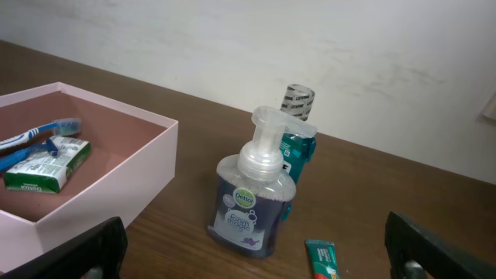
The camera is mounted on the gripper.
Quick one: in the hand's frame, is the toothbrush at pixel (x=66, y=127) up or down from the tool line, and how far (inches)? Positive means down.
2.4

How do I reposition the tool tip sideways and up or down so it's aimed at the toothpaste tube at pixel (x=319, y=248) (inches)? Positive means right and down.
(3.4, 6.7)

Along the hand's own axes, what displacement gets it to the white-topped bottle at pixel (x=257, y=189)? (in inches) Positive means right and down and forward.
(0.4, 2.6, 4.7)

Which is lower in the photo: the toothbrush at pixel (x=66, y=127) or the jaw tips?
the jaw tips

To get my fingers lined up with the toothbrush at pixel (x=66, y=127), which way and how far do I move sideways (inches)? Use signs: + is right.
-10.1

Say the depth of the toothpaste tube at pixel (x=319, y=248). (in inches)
11.7

